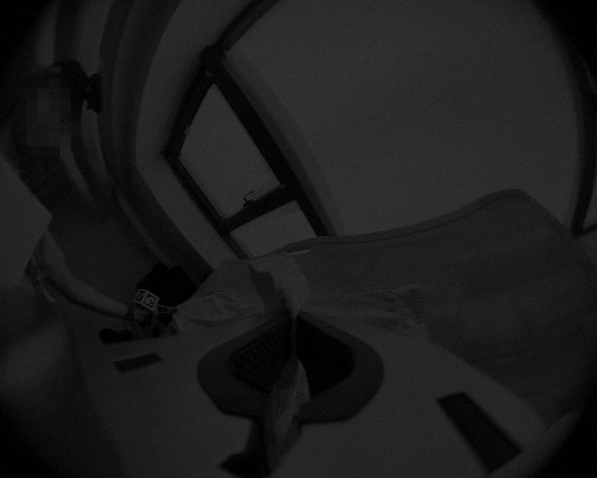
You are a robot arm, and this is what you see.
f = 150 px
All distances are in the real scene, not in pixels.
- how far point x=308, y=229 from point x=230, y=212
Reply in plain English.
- A straight line from point x=308, y=229 to point x=230, y=212 would be 72.3cm long.
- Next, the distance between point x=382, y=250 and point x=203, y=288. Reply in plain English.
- As the crow flies, point x=382, y=250 to point x=203, y=288 is 91.1cm.
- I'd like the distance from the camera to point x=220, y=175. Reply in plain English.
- The image puts point x=220, y=175 at a depth of 95.9cm.
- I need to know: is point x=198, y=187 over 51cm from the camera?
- yes
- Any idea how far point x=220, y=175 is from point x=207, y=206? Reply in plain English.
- The real-world distance between point x=220, y=175 and point x=207, y=206 is approximately 33.2cm.
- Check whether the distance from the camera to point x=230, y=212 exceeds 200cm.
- no
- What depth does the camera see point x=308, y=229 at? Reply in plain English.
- Point x=308, y=229 is at a depth of 92.2cm.
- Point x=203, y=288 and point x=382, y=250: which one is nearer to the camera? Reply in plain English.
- For point x=203, y=288 versus point x=382, y=250, closer to the camera is point x=382, y=250.
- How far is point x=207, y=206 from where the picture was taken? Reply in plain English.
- The depth of point x=207, y=206 is 113.8cm.
